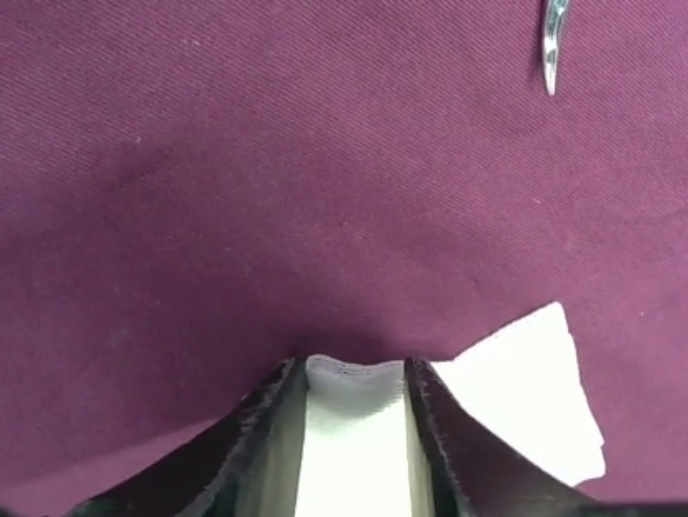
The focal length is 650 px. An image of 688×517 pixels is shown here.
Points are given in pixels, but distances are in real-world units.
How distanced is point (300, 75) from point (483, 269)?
0.065 metres

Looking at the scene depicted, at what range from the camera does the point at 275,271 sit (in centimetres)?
13.6

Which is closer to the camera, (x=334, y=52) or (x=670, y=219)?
(x=334, y=52)

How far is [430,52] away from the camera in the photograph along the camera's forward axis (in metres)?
0.124

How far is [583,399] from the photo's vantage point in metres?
0.189

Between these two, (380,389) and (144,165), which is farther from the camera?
(380,389)

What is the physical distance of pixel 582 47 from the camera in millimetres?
134

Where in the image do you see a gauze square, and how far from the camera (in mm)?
(350, 506), 171 mm

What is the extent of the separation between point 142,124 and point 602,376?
0.146m

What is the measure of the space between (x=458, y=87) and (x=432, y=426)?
6.7 centimetres

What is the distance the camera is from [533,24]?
128 mm

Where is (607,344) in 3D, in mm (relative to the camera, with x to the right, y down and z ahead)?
(76, 25, 182)

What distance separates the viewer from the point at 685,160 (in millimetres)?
158

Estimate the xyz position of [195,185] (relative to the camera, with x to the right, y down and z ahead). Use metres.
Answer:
(-0.027, -0.013, 0.121)

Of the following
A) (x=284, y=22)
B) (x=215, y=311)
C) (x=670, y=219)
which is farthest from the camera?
(x=670, y=219)

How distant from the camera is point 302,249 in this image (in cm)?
13.5

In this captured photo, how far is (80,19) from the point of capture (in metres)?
0.103

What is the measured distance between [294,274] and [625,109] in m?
0.084
